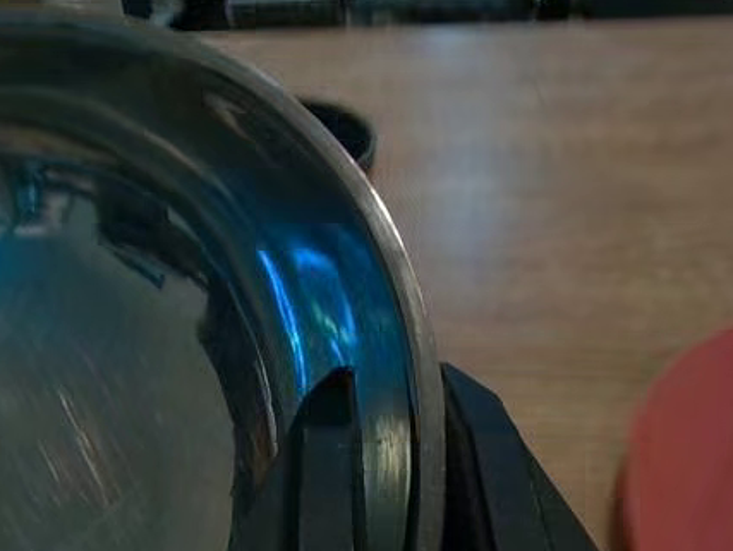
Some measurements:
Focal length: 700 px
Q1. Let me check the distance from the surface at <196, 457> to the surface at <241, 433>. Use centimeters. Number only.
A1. 0.9

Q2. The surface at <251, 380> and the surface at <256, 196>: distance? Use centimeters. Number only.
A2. 3.3

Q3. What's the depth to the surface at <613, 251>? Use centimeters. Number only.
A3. 34.1

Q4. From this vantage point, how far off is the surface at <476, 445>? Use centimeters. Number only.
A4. 8.1

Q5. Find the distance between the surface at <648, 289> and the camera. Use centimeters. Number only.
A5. 31.2

